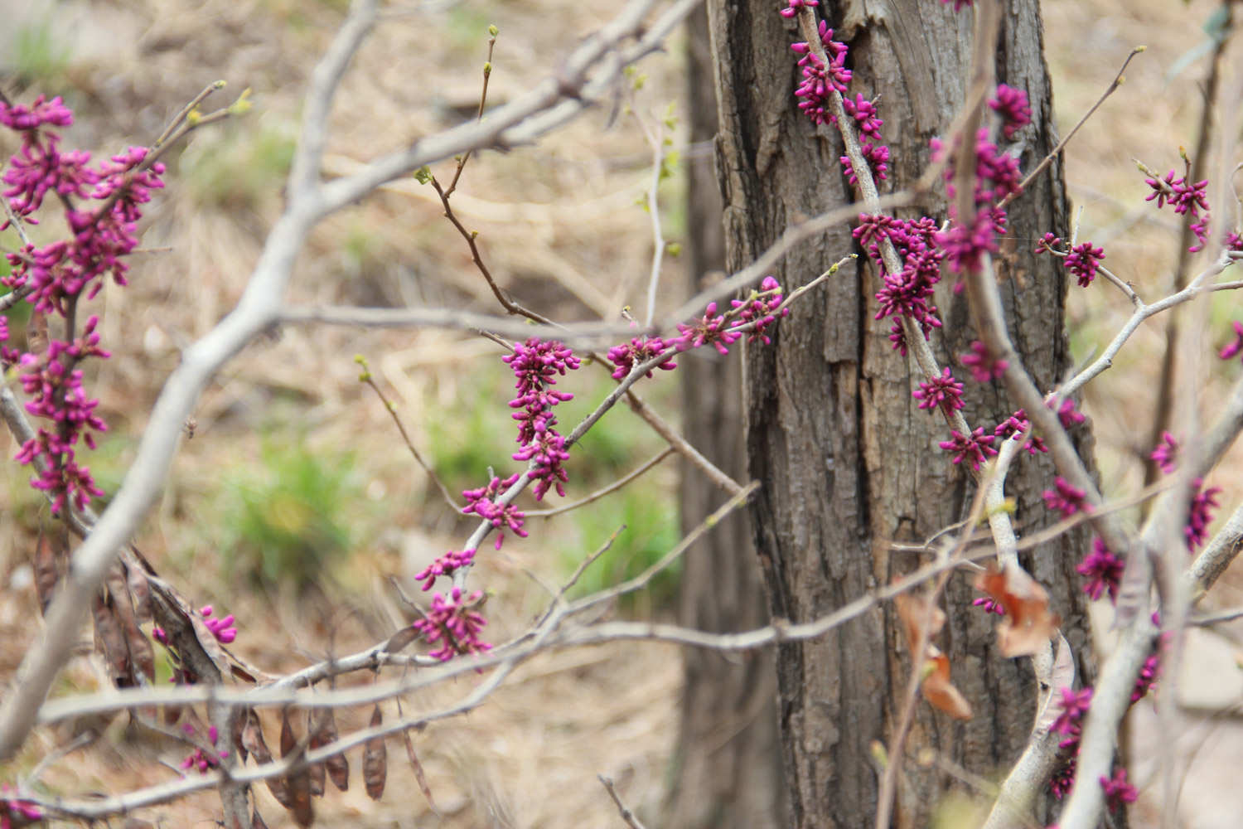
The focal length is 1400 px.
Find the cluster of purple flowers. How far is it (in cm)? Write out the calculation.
Location: (539, 409)
Edges: (537, 337), (542, 497)
Size in pixels = sqrt((542 - 537)**2 + (497 - 337)**2) = 160 px
Actual size ~ 11.7 cm
Depth = focal length * actual size / size in pixels = 1400 * 11.7 / 160 = 102.4 cm
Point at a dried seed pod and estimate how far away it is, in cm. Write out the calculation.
Location: (375, 761)
Edges: (374, 799), (377, 704)
Size in pixels = sqrt((377 - 374)**2 + (799 - 704)**2) = 95 px
Actual size ~ 6.9 cm
Depth = focal length * actual size / size in pixels = 1400 * 6.9 / 95 = 101.7 cm
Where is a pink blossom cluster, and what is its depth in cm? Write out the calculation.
Location: (64, 415)
Edges: (61, 341), (61, 507)
Size in pixels = 507 - 341 = 166 px
Actual size ~ 10.3 cm
Depth = focal length * actual size / size in pixels = 1400 * 10.3 / 166 = 86.9 cm
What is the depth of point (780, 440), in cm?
126.3
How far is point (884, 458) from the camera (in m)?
1.21
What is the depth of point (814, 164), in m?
1.16
